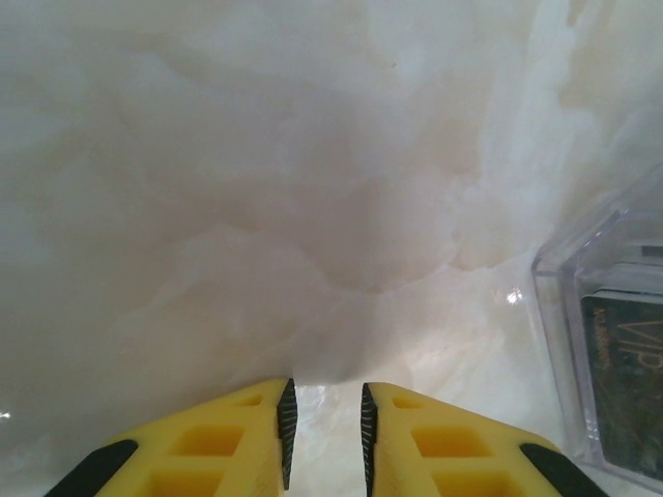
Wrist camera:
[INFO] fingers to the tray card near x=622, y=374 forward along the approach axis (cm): 2.4
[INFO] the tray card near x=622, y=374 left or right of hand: right
